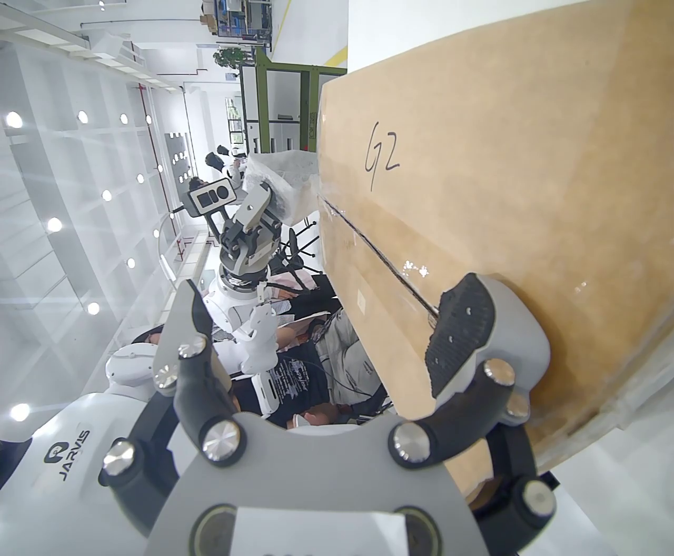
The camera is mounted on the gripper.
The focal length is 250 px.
Question: Which is closest to the camera between the surface at <271, 523> and the surface at <162, 404>?
Answer: the surface at <271, 523>

Question: How much farther from the viewer is the surface at <219, 290> than the surface at <571, 190>?
Answer: 30.9 centimetres

Question: Of the surface at <219, 396> and the surface at <447, 169>, which lies nearer to the camera?
Answer: the surface at <219, 396>

Question: the depth at the surface at <554, 433>?
Answer: 7.6 centimetres

